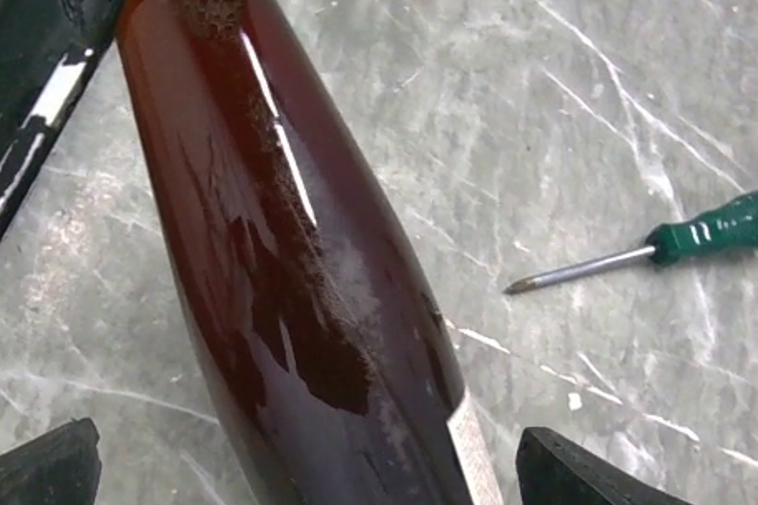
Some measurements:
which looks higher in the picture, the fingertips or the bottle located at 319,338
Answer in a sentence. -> In the picture, the bottle located at 319,338 appears higher than the fingertips.
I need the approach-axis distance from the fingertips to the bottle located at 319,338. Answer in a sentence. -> Along the gripper's pointing direction, the bottle located at 319,338 lies ahead of the fingertips by 1.3 in.
